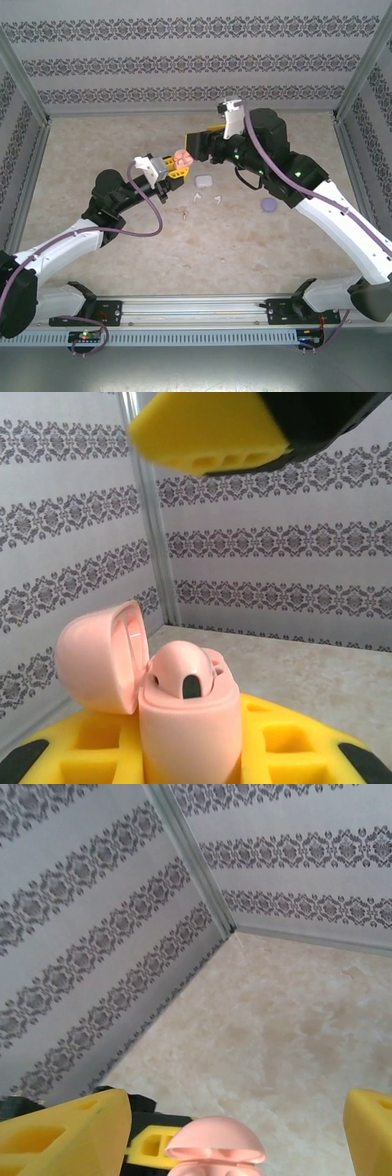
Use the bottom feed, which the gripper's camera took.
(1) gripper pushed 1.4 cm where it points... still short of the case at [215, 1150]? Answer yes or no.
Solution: Yes
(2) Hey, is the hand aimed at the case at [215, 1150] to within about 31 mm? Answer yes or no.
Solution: No
